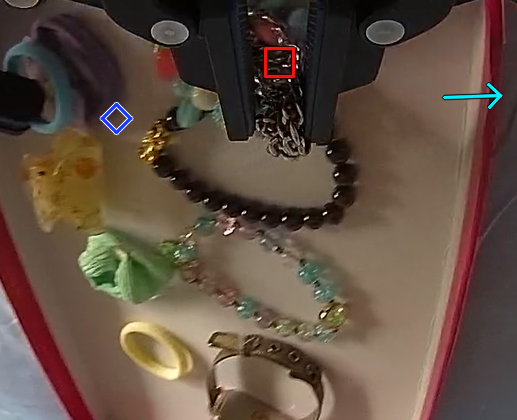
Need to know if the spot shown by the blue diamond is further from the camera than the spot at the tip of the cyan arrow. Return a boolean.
true
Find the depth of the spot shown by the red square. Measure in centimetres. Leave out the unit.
12.9
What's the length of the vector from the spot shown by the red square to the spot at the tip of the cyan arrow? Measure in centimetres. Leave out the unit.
6.7
